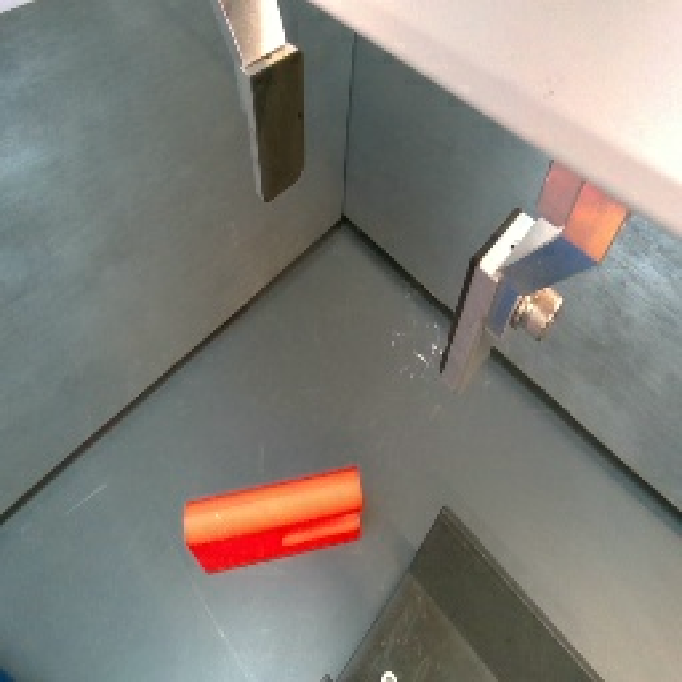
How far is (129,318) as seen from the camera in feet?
1.025

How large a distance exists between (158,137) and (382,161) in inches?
7.57

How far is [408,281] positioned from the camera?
380 mm

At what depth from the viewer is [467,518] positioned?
0.927 ft

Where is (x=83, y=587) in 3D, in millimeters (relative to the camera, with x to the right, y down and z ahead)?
(-159, 116, 263)

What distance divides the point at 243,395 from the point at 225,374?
2.2 cm

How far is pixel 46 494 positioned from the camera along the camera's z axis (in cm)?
29.2

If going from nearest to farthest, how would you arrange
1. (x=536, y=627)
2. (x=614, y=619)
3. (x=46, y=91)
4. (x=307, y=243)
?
(x=536, y=627), (x=614, y=619), (x=46, y=91), (x=307, y=243)

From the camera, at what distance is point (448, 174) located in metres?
0.355

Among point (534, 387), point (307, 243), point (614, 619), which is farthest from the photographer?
point (307, 243)

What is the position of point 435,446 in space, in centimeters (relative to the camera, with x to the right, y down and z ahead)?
(7.5, 5.6, 30.6)

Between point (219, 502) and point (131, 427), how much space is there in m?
0.121

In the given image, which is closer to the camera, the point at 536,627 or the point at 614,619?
the point at 536,627

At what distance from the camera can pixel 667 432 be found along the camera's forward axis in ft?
0.911

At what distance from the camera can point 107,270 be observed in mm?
304

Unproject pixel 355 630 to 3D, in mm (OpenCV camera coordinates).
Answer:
(14, 130, 252)

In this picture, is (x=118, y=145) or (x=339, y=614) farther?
(x=118, y=145)

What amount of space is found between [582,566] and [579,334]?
0.121 meters

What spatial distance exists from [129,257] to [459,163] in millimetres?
270

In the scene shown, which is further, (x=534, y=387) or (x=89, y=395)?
(x=534, y=387)

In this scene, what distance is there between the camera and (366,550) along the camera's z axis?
273 mm

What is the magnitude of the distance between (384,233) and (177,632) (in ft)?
0.938

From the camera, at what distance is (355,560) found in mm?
270
